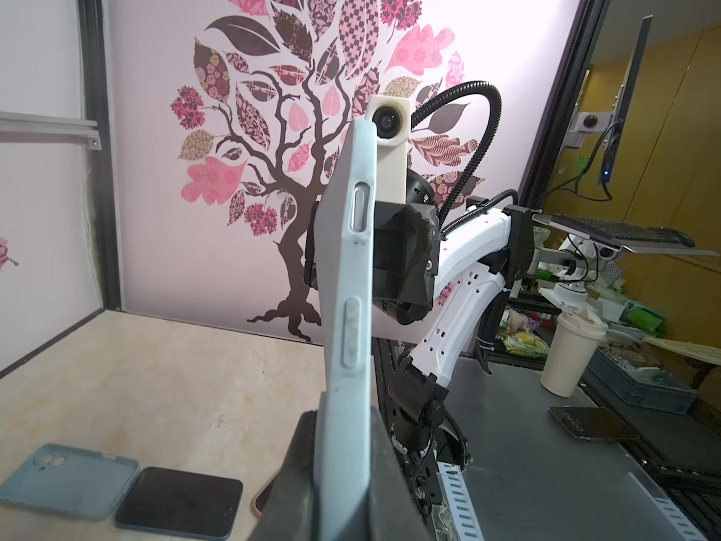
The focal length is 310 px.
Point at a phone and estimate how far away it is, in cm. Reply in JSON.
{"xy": [179, 503], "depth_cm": 41.1}
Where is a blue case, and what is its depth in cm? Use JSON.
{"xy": [70, 481], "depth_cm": 42.1}
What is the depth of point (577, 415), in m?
0.677
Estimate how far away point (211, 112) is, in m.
0.749
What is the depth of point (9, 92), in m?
0.560
